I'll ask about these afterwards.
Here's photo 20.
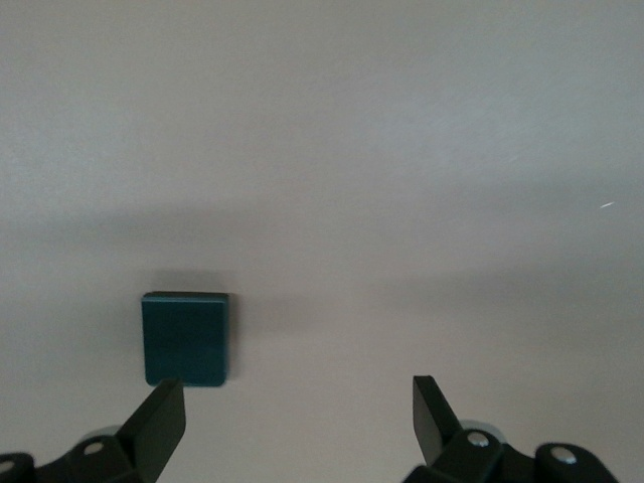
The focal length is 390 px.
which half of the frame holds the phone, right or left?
Left.
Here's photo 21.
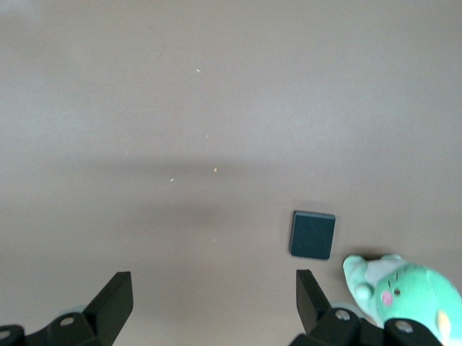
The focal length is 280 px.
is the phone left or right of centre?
Right.
